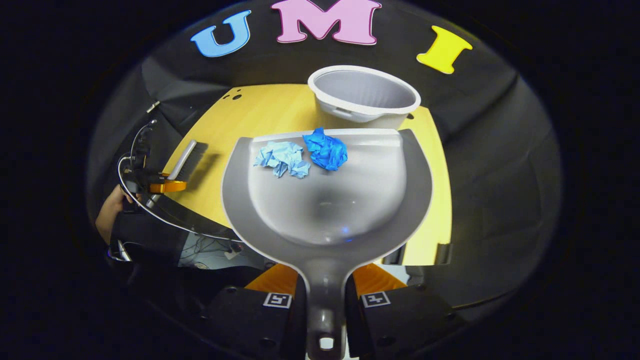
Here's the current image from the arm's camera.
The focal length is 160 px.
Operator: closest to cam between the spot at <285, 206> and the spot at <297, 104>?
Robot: The spot at <285, 206>, by the look of it.
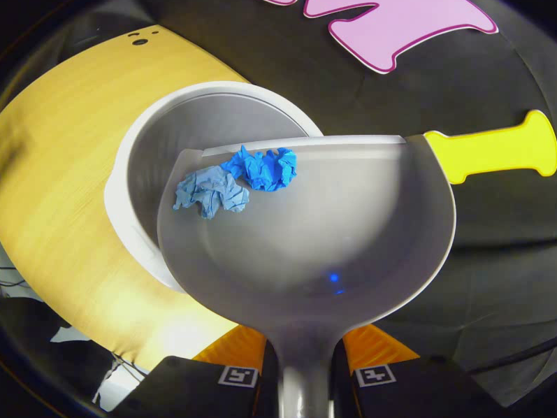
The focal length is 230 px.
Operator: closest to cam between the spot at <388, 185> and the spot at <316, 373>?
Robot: The spot at <316, 373>, by the look of it.
